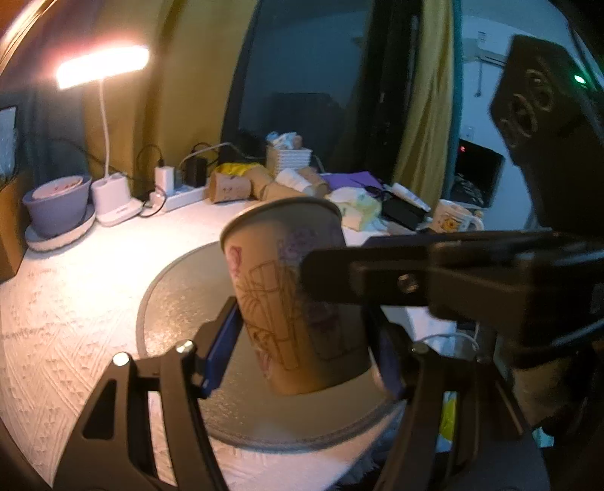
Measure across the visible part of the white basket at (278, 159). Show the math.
True span: about 11.7 cm
Opposite edges: (266, 160), (309, 164)
Span in the image = sqrt((309 - 266)^2 + (164 - 160)^2) = 43 px
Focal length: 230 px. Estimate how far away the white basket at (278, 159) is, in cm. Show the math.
Distance = focal length * true span / span in the image = 230 * 11.7 / 43 = 62.6 cm
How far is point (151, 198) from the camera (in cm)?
42.6
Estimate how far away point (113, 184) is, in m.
0.34
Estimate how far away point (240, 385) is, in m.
0.16
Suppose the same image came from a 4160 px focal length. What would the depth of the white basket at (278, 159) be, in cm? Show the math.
Distance = focal length * true span / span in the image = 4160 * 11.7 / 43 = 1131.9 cm
